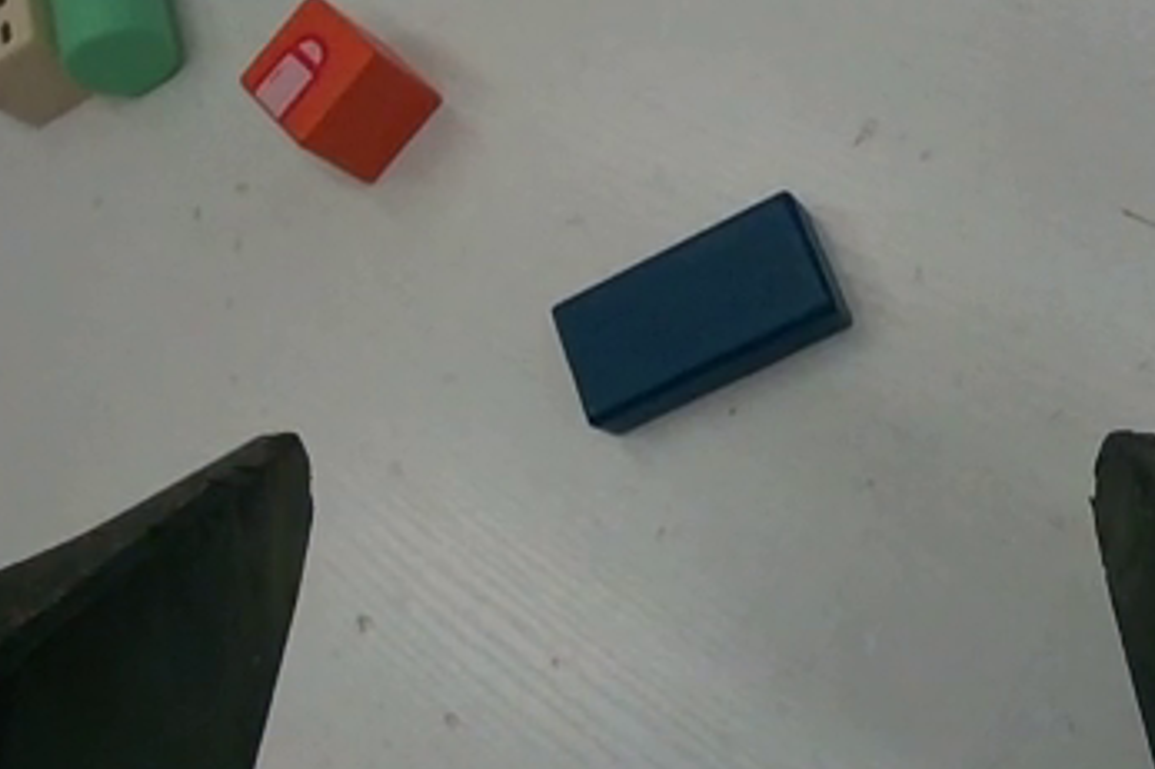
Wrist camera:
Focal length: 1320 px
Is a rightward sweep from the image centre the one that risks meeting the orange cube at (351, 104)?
No.
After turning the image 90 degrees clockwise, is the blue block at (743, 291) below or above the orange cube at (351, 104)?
Below.
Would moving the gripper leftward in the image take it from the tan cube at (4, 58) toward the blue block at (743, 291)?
No.
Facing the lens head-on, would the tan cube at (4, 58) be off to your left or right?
Right.
